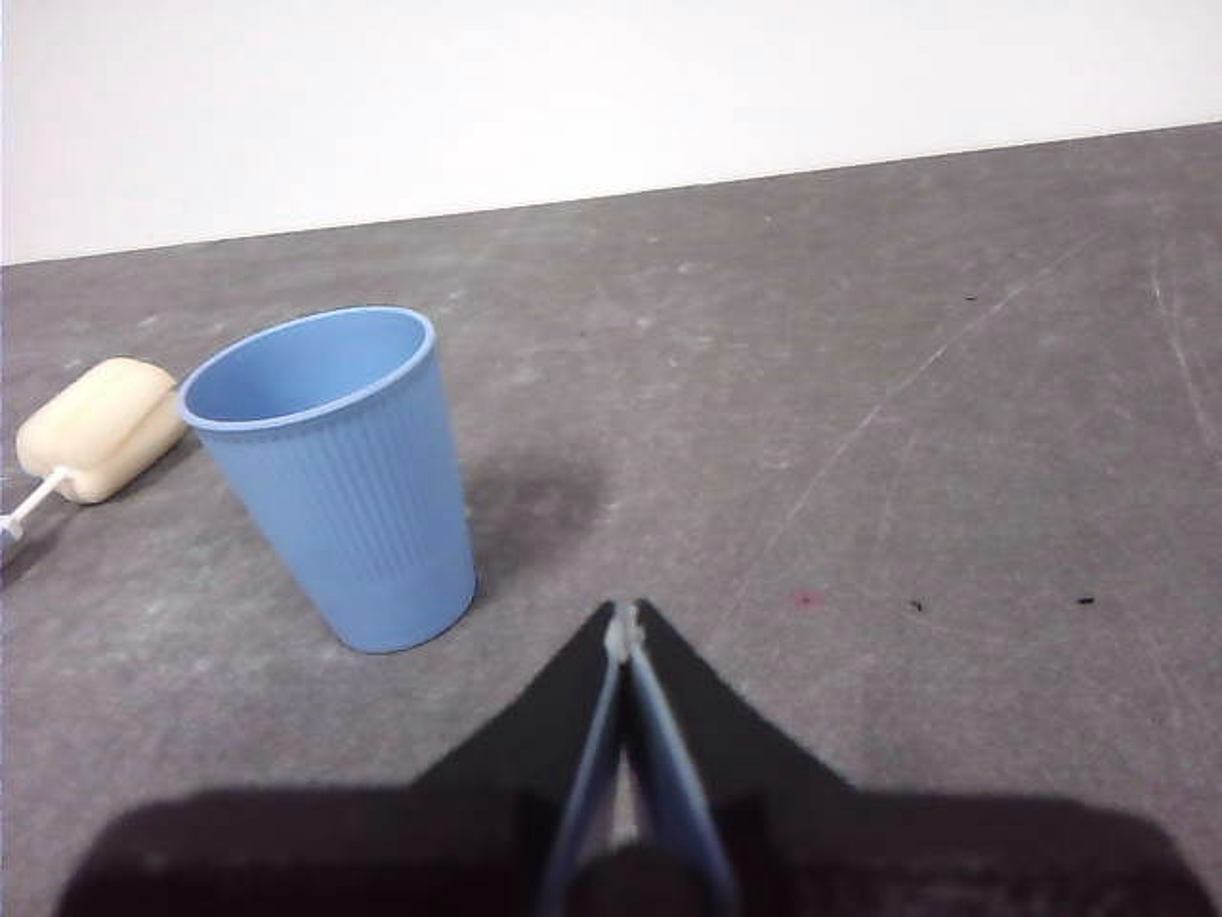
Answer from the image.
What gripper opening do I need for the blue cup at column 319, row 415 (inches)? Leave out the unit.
2.7
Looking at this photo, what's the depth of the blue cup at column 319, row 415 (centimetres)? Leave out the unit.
24.7
